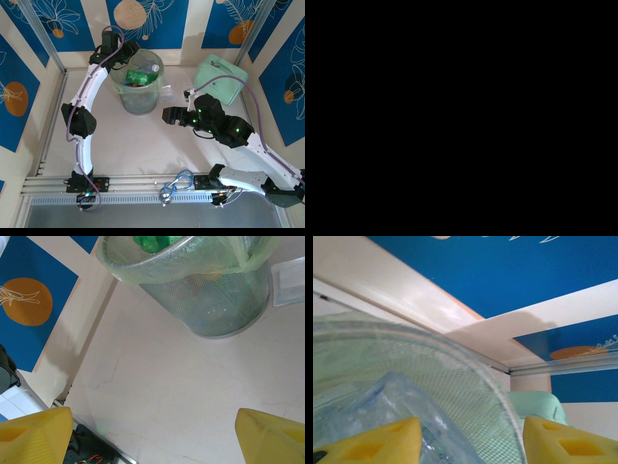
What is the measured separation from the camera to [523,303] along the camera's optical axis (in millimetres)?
401

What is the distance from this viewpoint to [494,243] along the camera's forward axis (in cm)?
27.2

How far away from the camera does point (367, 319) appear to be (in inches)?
3.67

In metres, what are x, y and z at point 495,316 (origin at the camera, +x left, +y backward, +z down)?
(-0.064, -0.454, -0.072)

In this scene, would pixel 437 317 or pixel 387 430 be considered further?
pixel 437 317

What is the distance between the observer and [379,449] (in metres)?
0.071

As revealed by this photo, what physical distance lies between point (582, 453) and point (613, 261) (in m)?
0.315

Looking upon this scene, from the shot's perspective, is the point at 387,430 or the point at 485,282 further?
the point at 485,282

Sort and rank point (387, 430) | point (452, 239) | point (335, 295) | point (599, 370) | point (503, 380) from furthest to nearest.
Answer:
point (503, 380) > point (599, 370) > point (335, 295) > point (452, 239) > point (387, 430)

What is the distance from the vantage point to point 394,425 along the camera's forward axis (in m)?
0.082

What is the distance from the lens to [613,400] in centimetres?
61.5

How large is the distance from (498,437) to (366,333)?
142 mm

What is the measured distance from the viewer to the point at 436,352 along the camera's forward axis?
0.415ft

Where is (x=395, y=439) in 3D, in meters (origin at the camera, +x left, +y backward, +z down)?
(0.023, -0.071, 0.030)

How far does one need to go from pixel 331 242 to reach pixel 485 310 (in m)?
0.272

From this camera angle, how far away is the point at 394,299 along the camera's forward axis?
0.411 m

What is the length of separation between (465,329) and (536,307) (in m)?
0.181

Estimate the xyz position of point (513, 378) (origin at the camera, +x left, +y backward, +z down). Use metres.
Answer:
(-0.188, -0.825, 0.111)

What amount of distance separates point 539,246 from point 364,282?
0.934 feet

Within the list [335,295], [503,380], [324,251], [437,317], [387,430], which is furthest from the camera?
[503,380]

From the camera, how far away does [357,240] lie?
0.277 metres

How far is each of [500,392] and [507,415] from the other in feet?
0.071
